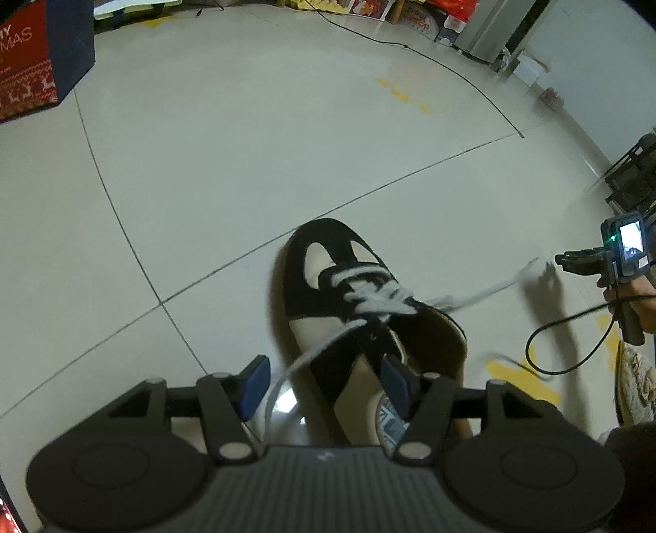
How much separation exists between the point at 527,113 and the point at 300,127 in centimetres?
149.4

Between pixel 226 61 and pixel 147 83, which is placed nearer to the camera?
pixel 147 83

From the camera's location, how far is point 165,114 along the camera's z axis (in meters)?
0.337

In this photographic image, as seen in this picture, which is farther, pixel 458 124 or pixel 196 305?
pixel 458 124

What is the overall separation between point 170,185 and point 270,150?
0.135 m

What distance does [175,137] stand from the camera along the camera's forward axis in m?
0.320

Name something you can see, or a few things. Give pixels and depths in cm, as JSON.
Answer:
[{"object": "tiled floor", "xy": [205, 164], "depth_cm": 31.3}]

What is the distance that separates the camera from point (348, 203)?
35.2cm

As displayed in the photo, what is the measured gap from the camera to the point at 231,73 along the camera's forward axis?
430mm

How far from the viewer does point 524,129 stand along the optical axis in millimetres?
904

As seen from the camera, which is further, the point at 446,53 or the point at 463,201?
the point at 446,53

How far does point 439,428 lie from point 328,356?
0.450ft

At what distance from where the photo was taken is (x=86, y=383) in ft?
0.587

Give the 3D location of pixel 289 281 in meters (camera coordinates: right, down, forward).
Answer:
(-0.028, -0.006, 0.238)

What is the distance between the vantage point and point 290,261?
247 mm

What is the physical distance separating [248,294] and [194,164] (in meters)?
0.177

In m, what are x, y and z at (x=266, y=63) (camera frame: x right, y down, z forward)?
(-0.117, -0.447, 0.481)

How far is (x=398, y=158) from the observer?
1.425ft
